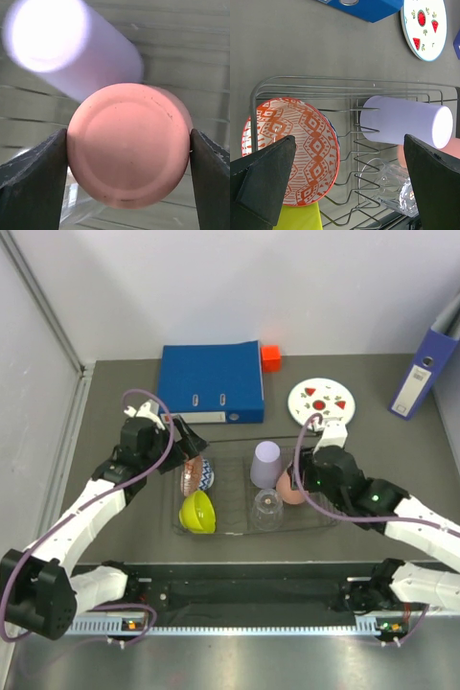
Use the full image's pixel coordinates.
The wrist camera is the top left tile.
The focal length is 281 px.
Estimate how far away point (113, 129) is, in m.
0.13
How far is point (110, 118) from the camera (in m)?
0.13
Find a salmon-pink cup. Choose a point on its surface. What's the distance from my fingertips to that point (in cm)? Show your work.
Where the fingertips would meet: at (130, 135), depth ≈ 14.9 cm
Salmon-pink cup: at (128, 145), depth ≈ 12.8 cm
Forward = object depth − fingertip depth = 12.8 − 14.9 = -2.1 cm
Right of the fingertips ≈ -0.1 cm
Down from the fingertips ≈ 0.2 cm
Distance = √(forward² + right² + down²) = √((-2.1)² + (-0.1)² + 0.2²) = 2.1 cm
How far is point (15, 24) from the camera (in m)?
0.19
